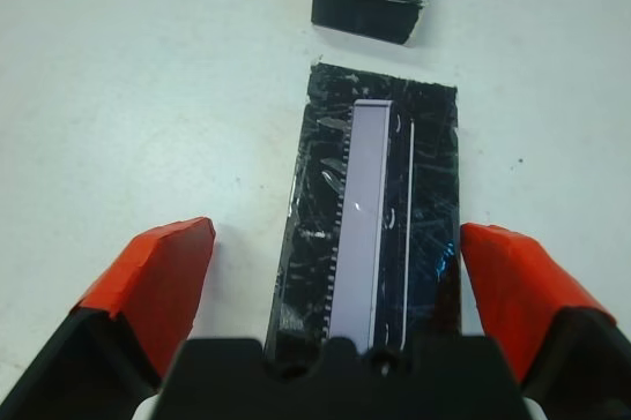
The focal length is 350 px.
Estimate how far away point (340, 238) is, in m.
0.102
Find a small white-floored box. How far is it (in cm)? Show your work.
Position in the image: (377, 5)
Opposite edges: (312, 8), (423, 8)
Size in the image = 423 - 312 = 111 px
True size ~ 4.8 cm
Depth = focal length * true size / size in the image = 350 * 4.8 / 111 = 15.1 cm
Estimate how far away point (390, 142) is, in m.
0.114
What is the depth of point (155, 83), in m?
0.140
